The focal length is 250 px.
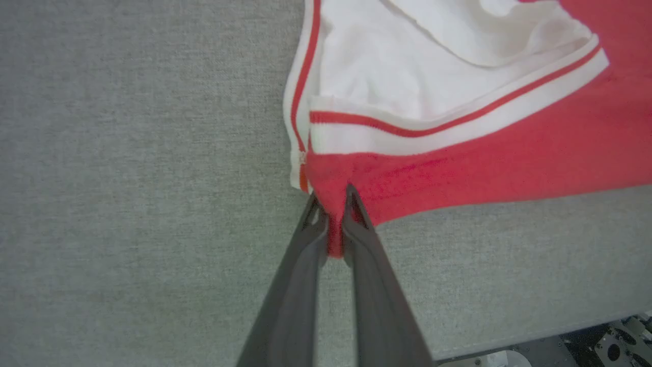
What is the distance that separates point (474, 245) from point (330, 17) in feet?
0.441

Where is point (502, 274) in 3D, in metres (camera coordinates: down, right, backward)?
(0.054, 0.095, -0.130)

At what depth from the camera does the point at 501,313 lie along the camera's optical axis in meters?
0.131

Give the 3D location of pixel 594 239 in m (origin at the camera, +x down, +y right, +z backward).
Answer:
(0.038, 0.155, -0.134)

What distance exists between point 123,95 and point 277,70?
0.244ft

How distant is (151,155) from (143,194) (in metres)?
0.019

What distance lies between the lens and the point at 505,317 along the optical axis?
13.1 centimetres

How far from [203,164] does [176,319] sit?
3.04 inches

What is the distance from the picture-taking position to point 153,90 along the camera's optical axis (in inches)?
4.56

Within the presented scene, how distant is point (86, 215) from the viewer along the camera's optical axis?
0.372ft

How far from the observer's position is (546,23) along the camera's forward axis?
0.377 feet

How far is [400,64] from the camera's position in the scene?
0.116m

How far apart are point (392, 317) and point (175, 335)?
0.387ft

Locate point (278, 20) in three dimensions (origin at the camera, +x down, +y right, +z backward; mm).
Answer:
(-75, -22, -120)

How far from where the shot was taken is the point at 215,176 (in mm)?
117

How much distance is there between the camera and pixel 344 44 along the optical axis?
11.3 centimetres

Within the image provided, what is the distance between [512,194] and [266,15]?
153 millimetres

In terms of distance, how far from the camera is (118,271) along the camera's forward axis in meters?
0.115
